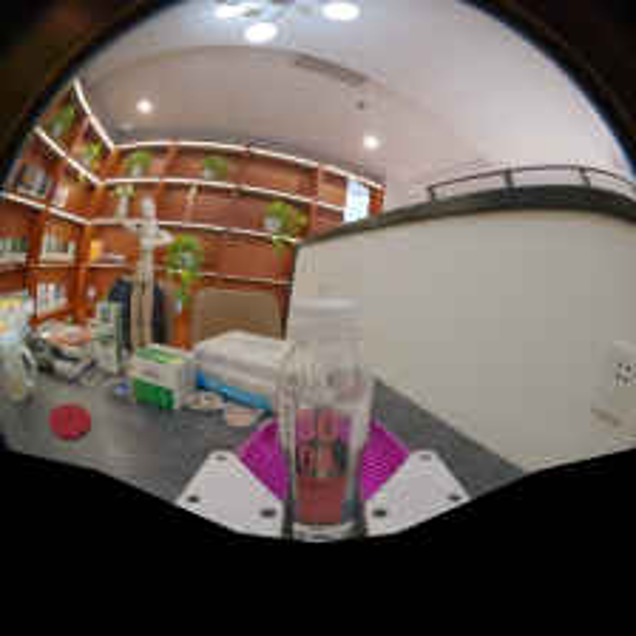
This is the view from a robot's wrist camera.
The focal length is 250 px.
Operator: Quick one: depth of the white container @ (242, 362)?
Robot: approximately 14.9 inches
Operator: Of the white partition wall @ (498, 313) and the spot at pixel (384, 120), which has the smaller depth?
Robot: the white partition wall @ (498, 313)
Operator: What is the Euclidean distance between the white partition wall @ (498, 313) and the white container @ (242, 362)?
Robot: approximately 16.4 inches
